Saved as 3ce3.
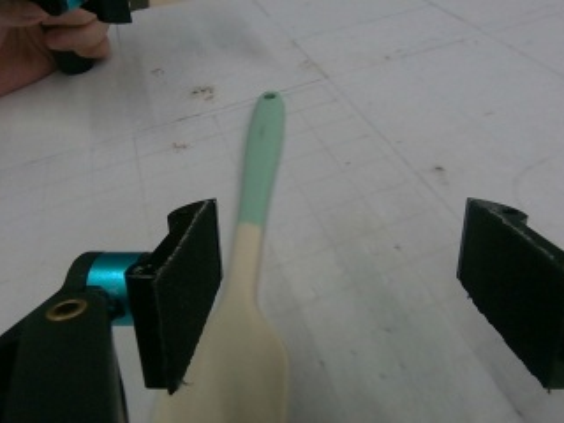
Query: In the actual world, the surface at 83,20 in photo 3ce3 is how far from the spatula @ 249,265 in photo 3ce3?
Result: around 21.3 cm
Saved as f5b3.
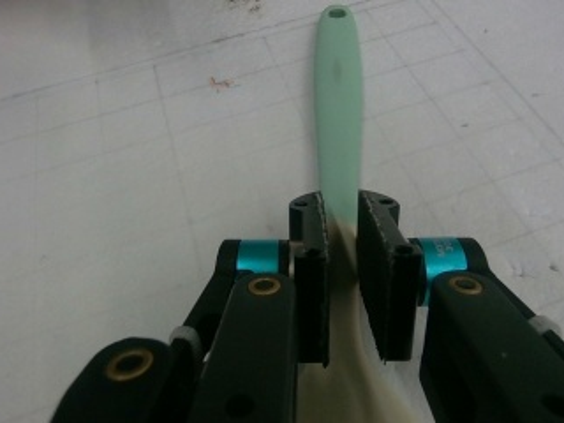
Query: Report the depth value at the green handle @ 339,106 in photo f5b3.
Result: around 14.1 cm
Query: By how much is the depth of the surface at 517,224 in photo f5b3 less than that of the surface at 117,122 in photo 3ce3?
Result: 12.8 cm
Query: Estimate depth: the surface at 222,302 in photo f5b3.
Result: around 7.3 cm
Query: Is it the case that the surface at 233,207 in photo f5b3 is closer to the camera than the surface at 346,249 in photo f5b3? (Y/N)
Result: N
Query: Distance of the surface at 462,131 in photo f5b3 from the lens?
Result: around 13.2 cm
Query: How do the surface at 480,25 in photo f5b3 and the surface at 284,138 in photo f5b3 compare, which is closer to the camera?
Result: the surface at 284,138 in photo f5b3
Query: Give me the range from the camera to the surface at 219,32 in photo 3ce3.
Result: around 31.6 cm
